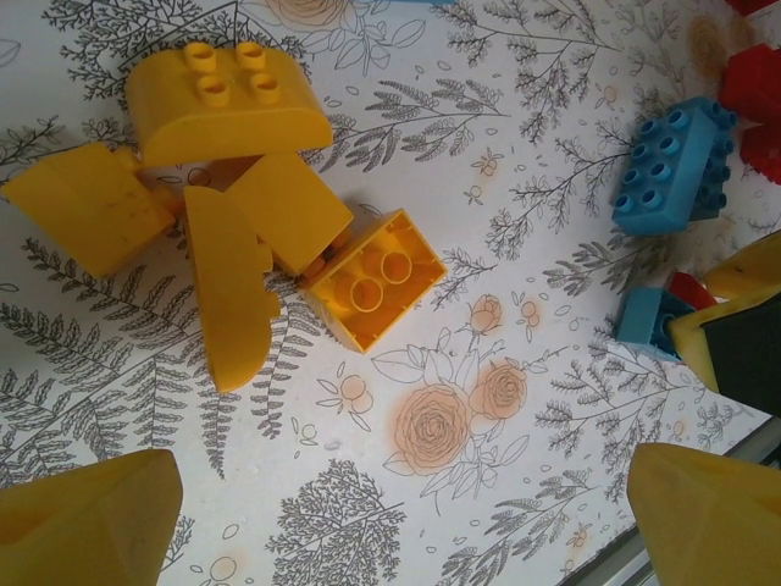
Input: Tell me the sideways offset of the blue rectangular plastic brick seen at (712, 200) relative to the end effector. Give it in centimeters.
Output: 17.6 centimeters right
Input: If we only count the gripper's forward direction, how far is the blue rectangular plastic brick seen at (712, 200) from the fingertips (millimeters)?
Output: 192 millimeters
